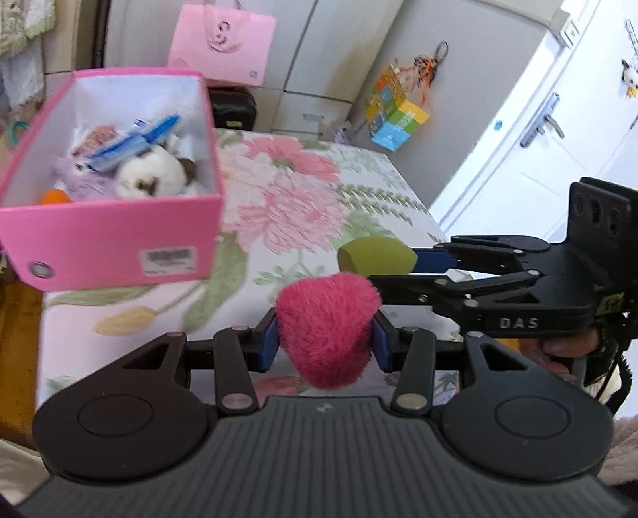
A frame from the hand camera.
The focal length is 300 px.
* **deeper object, the spot at (130, 105) vs the spot at (520, 155):** The spot at (520, 155).
* **the spot at (349, 173) depth estimate:** 50.7cm.
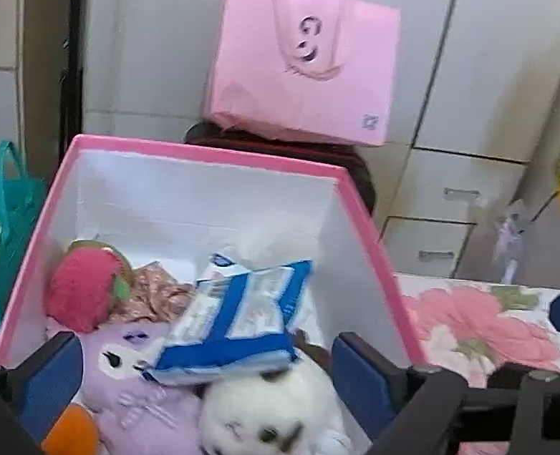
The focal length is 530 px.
* **deeper object, the spot at (518, 223) vs the spot at (170, 323):** The spot at (518, 223).
* **the spot at (124, 317) depth estimate:** 33.2cm.
